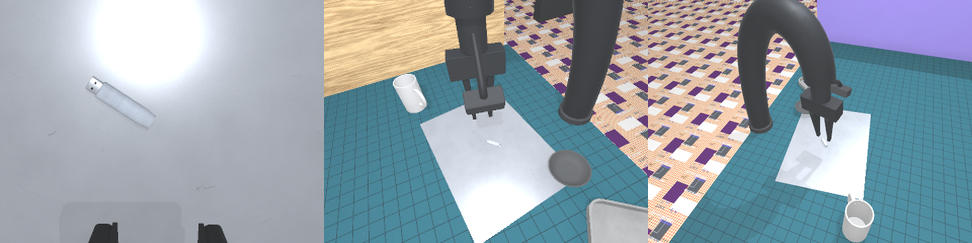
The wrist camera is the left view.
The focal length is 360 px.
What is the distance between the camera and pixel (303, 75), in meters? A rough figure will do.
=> about 0.20 m
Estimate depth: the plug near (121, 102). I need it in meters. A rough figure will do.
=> about 0.19 m
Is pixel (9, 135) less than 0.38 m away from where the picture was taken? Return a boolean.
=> true
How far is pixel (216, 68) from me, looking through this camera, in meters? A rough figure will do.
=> about 0.20 m
